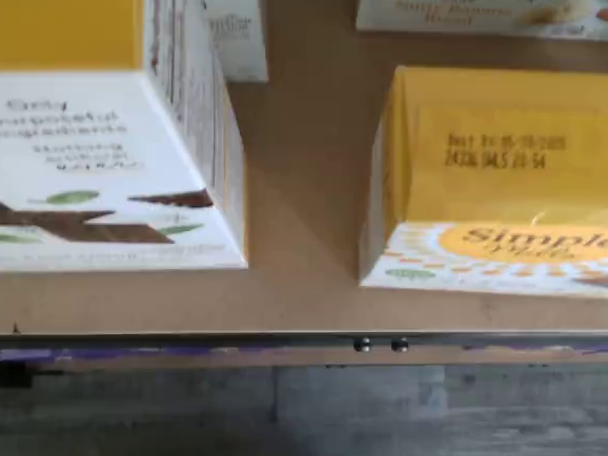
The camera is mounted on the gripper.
Q1. Of the point at (x=468, y=163) and the point at (x=229, y=264), which has the smaller depth? Answer in JSON.
A1. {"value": "point at (x=468, y=163)"}

Q2. Which is nearer in depth, the point at (x=441, y=418) or the point at (x=545, y=246)? Answer in JSON.
A2. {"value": "point at (x=545, y=246)"}

Q3. Guess how far the point at (x=564, y=256) is from the lens. (in m) Answer in JSON.
A3. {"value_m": 0.198}

Q4. From the camera's point of view, is the point at (x=422, y=186) or the point at (x=356, y=22) farther away? Answer in JSON.
A4. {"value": "point at (x=356, y=22)"}

Q5. How far is the point at (x=229, y=264) located from the point at (x=441, y=418)? (in m) Answer in JSON.
A5. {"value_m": 0.806}

